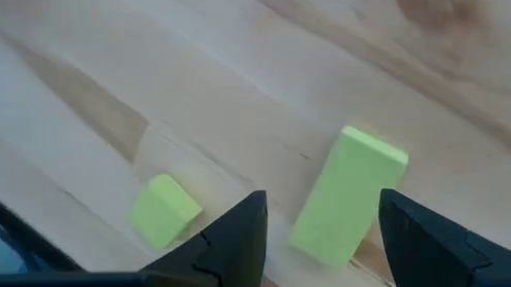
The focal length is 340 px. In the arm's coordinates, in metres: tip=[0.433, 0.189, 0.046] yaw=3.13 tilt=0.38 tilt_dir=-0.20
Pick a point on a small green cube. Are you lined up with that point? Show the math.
Small green cube: pixel (163, 209)
Where the gripper would land: (355, 162)
Error right in the image ~ -0.103 m
Error up in the image ~ -0.037 m
Image right, in the arm's axes = (cos(yaw), sin(yaw)) = (cos(3.13), sin(3.13)) = (-1.000, 0.012)
Image up, in the arm's axes = (-sin(yaw), cos(yaw)) = (-0.012, -1.000)
Move = error right * image right + error up * image up = -0.103 * (-1.000, 0.012) + (-0.037) * (-0.012, -1.000) = (0.103, 0.036) m
Target = tip + move = (0.433, 0.189) + (0.103, 0.036) = (0.536, 0.225) m
Distance to move = sqrt(0.103**2 + 0.036**2) = 0.109 m
Lined up (within 0.02 m)? 0.109 >= 0.02, so no
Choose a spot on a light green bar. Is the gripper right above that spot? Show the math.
Light green bar: pixel (348, 196)
Where the gripper would land: (355, 162)
Error right in the image ~ -0.003 m
Error up in the image ~ -0.017 m
Image right, in the arm's axes = (cos(yaw), sin(yaw)) = (cos(3.13), sin(3.13)) = (-1.000, 0.012)
Image up, in the arm's axes = (-sin(yaw), cos(yaw)) = (-0.012, -1.000)
Move = error right * image right + error up * image up = -0.003 * (-1.000, 0.012) + (-0.017) * (-0.012, -1.000) = (0.003, 0.017) m
Target = tip + move = (0.433, 0.189) + (0.003, 0.017) = (0.436, 0.206) m
Distance to move = sqrt(0.003**2 + 0.017**2) = 0.017 m
Lined up (within 0.02 m)? 0.017 < 0.02, so yes
